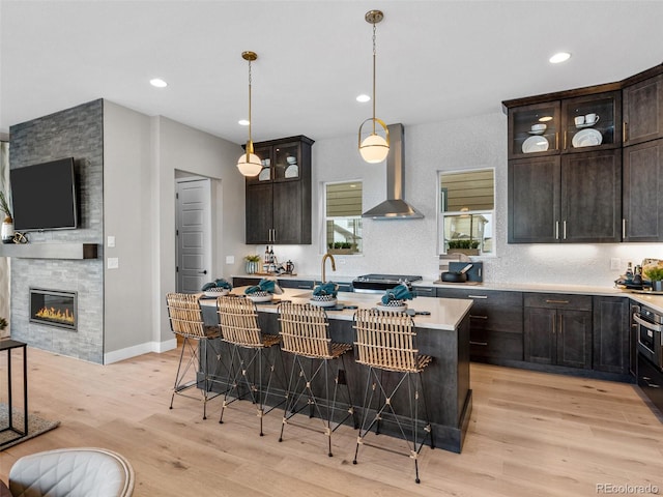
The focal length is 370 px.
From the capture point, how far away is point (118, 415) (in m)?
3.04

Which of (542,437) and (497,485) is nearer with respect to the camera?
(497,485)

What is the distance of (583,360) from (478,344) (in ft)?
3.40

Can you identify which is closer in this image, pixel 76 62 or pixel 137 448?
pixel 137 448

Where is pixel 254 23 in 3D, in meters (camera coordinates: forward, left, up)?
(2.86, 0.59, 1.73)

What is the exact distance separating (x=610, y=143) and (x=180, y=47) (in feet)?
14.5

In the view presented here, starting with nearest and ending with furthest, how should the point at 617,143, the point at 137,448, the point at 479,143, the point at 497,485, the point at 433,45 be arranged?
the point at 497,485 → the point at 137,448 → the point at 433,45 → the point at 617,143 → the point at 479,143

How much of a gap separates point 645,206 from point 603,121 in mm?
1048

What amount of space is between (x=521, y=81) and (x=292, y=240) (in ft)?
12.1

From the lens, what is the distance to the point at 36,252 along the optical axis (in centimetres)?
480

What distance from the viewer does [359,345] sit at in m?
2.40

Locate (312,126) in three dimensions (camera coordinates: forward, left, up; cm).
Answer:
(534, 27, 175)

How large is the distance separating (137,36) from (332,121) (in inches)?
103

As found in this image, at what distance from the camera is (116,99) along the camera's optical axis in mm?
4352

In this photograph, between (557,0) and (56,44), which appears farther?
(56,44)

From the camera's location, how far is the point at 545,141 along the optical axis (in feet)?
14.2

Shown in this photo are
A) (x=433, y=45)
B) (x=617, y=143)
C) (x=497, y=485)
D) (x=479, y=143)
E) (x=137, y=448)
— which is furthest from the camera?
(x=479, y=143)

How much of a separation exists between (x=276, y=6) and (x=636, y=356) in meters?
4.37

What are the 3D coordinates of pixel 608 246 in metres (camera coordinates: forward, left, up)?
(4.28, -3.18, 0.02)

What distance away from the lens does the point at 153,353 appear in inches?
189

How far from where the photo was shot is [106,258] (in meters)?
4.39

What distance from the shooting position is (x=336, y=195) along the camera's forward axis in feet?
19.7

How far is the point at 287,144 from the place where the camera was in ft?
19.5
